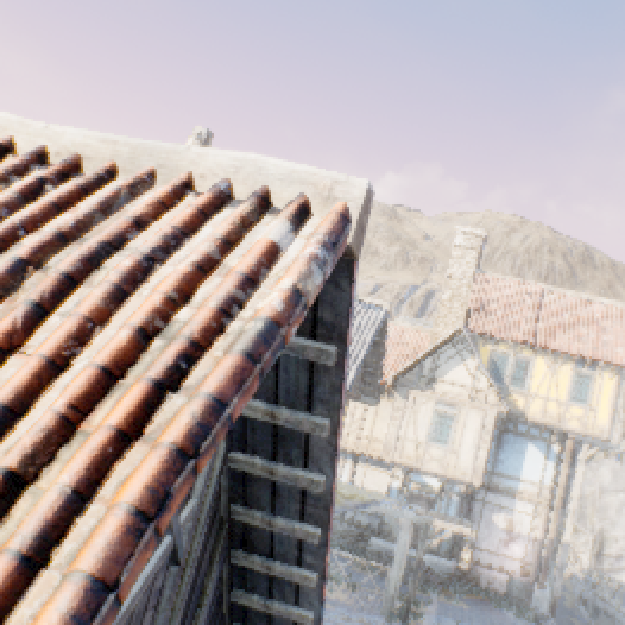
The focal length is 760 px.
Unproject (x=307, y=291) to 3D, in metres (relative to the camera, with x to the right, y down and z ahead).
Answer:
(-0.01, -0.09, 2.85)

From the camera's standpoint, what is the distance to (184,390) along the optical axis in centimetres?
239

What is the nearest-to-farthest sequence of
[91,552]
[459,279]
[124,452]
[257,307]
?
[91,552], [124,452], [257,307], [459,279]

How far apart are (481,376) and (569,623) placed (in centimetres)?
1501

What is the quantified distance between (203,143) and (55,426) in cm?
2094

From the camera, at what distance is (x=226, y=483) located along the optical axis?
468 centimetres

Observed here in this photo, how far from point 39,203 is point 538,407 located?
2929 cm

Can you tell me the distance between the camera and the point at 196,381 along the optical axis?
7.98 ft

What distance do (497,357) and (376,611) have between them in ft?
40.0

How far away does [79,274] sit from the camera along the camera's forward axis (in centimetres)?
285

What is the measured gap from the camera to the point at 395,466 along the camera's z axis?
1222 inches

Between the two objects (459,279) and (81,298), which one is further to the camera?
(459,279)

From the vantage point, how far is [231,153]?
3508 millimetres

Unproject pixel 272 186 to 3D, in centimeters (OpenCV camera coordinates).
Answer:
(-17, -57, 342)

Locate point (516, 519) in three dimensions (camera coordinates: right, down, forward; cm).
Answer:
(822, 817, 3040)

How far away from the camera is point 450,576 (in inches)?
1158

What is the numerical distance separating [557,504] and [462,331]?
25.4 ft

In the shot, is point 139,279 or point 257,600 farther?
point 257,600

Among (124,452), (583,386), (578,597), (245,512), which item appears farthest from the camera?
(578,597)

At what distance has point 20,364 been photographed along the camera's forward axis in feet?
8.12

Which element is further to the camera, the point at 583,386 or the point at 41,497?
the point at 583,386

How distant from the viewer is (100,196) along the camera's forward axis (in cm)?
340

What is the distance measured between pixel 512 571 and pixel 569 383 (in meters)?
7.68
